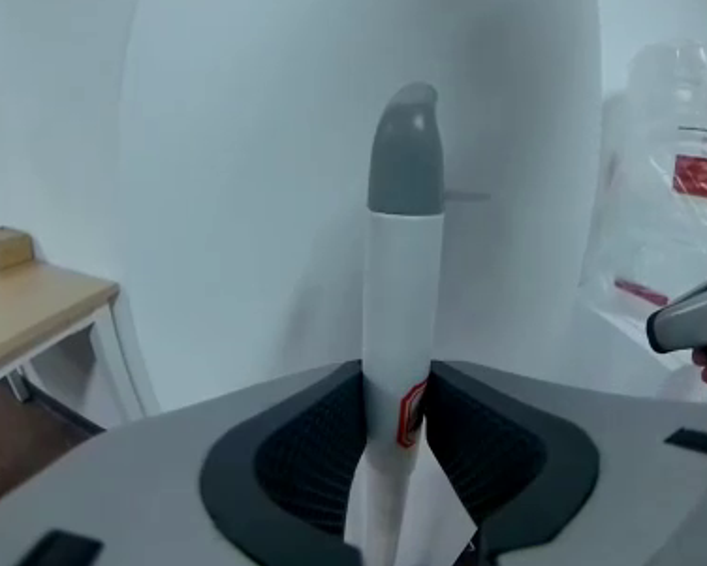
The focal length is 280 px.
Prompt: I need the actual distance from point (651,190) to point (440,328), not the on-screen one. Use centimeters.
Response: Around 39 cm.

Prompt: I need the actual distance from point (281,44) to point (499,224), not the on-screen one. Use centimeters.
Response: Around 27 cm.

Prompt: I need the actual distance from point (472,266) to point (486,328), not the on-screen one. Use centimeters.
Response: Around 8 cm.

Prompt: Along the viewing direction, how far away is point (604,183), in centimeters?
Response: Around 39 cm.

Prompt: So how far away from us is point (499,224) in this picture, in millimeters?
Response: Around 247 mm.

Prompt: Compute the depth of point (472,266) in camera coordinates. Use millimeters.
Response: Around 266 mm.

